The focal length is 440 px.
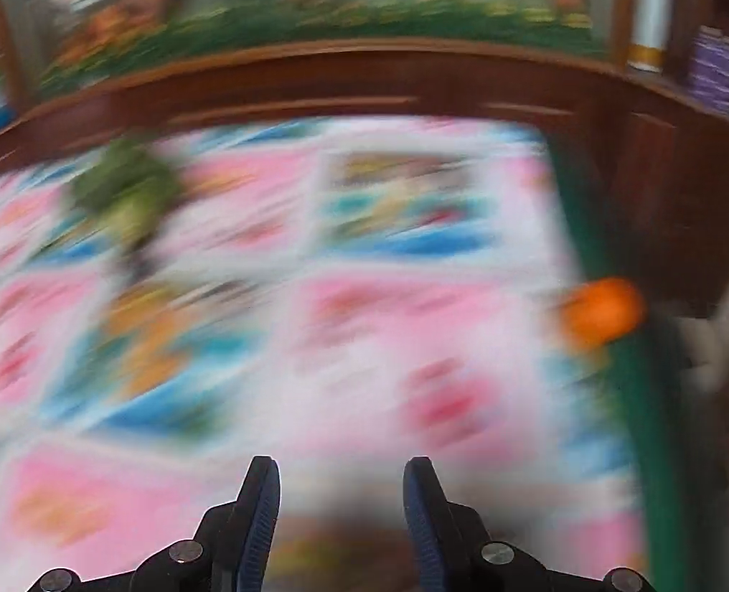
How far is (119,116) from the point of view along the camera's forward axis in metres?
1.079

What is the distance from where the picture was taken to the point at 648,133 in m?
0.934

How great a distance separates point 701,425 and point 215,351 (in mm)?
270

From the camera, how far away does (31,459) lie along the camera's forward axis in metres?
0.180

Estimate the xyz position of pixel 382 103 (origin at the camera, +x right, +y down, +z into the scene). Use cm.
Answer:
(5.2, -49.5, 105.7)

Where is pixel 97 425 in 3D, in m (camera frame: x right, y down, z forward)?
(-0.143, 0.066, 0.198)

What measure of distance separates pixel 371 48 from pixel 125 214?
2.865 feet

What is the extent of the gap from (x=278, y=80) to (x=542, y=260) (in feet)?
3.158

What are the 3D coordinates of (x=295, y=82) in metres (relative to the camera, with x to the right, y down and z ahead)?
(-0.166, -0.550, 1.024)

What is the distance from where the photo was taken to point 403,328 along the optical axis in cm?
24.3

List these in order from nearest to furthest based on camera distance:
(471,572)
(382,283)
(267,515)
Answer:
(471,572), (267,515), (382,283)

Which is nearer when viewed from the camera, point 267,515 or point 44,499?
point 267,515

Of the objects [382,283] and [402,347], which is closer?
[402,347]

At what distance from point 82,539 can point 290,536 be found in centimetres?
10.3

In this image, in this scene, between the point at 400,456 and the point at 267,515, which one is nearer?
the point at 267,515

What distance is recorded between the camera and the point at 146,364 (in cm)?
22.8

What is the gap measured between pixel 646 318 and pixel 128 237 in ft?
1.152

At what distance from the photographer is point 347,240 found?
0.305m

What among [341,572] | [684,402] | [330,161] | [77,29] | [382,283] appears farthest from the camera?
[77,29]

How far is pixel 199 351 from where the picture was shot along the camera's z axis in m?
0.235

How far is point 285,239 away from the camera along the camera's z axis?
1.017ft

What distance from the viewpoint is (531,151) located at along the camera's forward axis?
0.357 m

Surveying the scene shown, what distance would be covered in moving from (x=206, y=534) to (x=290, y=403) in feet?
0.435
